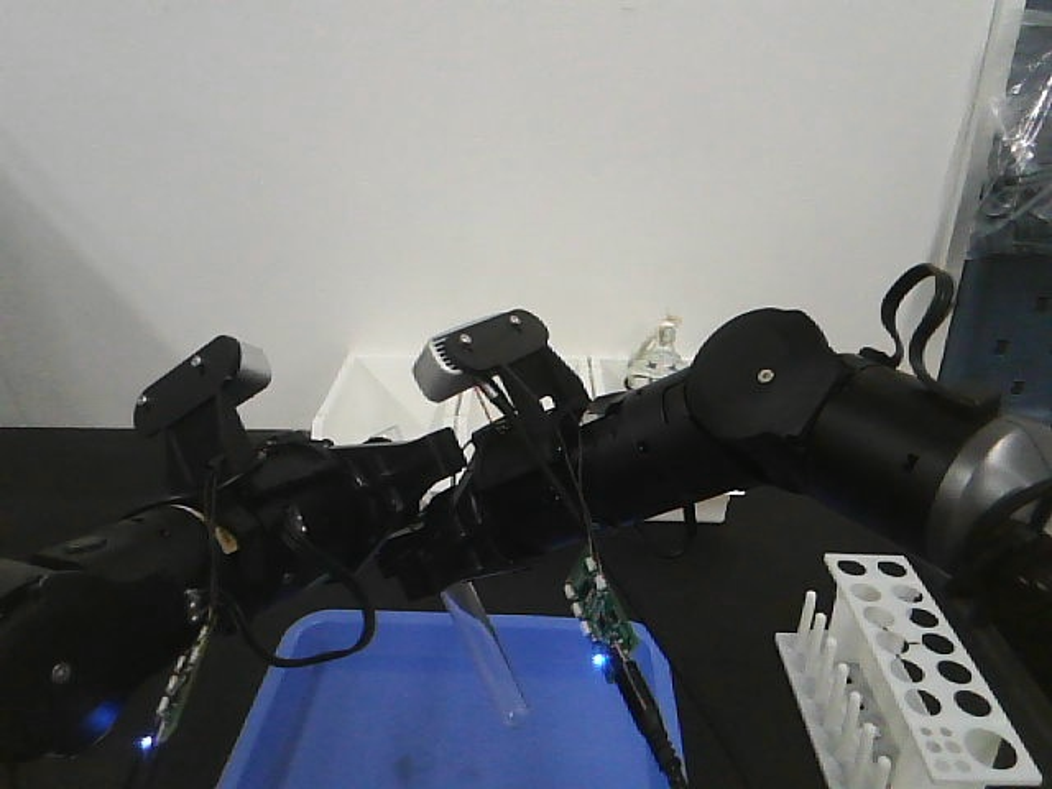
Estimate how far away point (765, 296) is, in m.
1.013
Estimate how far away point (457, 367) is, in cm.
35.6
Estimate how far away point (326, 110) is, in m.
0.936
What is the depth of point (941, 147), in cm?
94.2
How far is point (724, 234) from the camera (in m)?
0.984
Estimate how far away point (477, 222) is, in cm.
98.5
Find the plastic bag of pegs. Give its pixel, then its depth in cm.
(1013, 221), 87.2 cm
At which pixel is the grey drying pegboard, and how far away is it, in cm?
(1005, 268), 96.5 cm
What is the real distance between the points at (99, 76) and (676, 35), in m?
0.656
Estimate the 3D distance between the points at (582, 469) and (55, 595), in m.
0.204
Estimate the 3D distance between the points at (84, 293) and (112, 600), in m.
0.900
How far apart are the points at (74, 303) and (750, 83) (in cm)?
87.4
